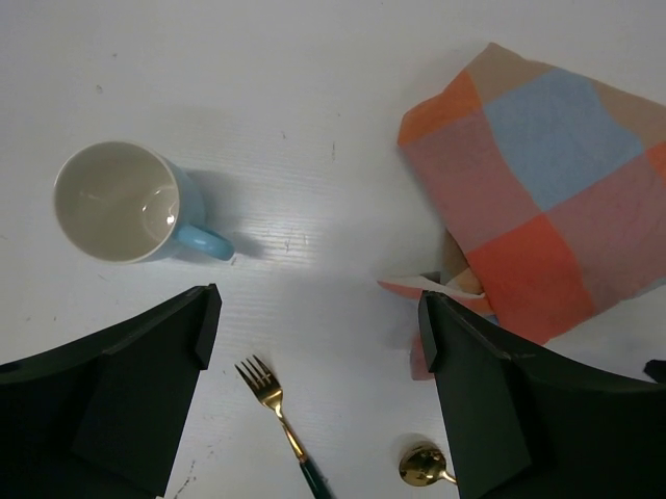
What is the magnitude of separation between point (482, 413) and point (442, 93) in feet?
1.022

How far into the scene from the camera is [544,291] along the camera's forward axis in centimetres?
31.8

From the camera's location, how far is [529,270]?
31.7cm

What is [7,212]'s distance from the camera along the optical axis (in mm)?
354

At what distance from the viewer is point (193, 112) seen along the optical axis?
14.02 inches

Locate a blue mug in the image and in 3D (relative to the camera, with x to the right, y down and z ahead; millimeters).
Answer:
[125, 203], at (-166, -40, 325)

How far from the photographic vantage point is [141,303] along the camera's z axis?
357 millimetres

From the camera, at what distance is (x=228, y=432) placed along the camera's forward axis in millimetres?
360

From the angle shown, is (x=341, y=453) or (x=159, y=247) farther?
(x=341, y=453)

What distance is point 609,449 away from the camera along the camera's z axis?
5.6cm

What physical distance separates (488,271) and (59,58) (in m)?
0.406

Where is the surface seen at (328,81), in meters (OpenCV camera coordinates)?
(-0.004, -0.151, 0.358)

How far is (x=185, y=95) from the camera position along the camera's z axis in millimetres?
356

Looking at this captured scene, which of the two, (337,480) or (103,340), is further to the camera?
(337,480)

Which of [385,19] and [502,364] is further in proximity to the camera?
[385,19]

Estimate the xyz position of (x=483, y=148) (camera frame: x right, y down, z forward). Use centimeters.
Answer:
(12.9, -9.0, 34.8)

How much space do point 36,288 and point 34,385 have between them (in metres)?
0.359

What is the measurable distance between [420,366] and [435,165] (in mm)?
175
